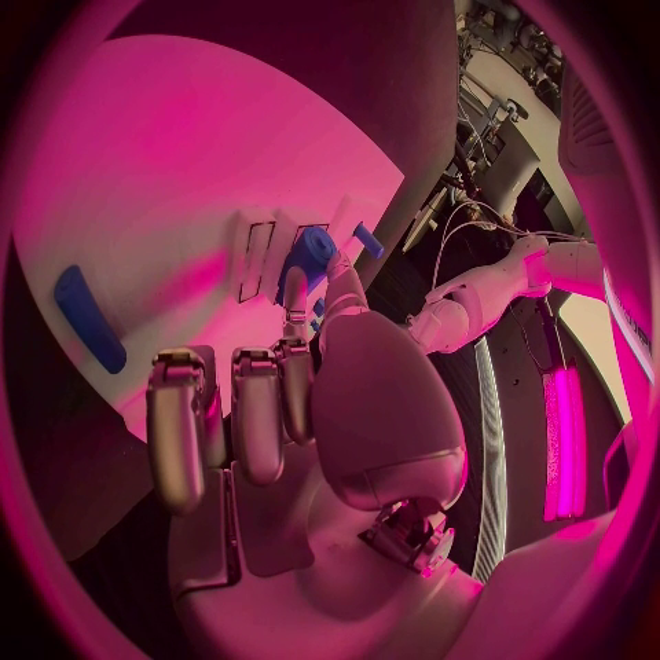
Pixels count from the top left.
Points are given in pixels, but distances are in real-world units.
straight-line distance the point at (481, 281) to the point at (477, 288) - 2.0 centimetres
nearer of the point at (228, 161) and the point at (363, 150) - the point at (228, 161)
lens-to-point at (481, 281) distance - 29.8 centimetres
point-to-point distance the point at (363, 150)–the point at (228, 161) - 12.4 centimetres
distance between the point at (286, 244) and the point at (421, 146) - 28.1 centimetres
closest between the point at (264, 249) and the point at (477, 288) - the point at (264, 249)
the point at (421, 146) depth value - 22.0 centimetres
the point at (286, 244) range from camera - 11.9 centimetres
